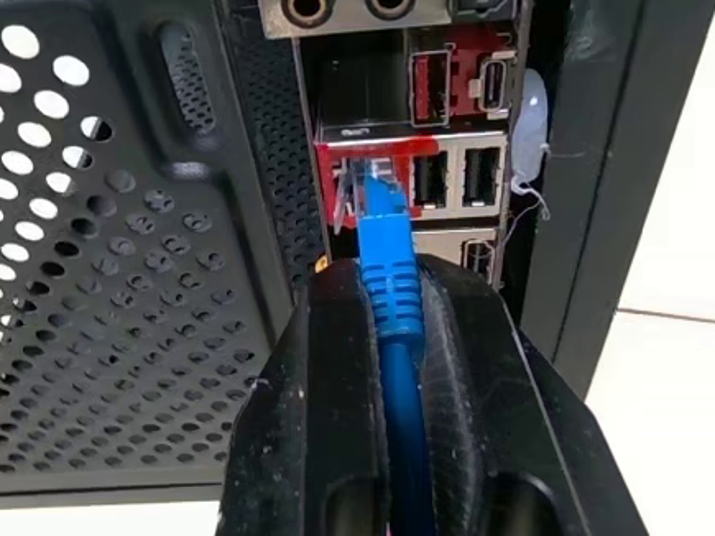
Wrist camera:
[INFO] port in frame: True.
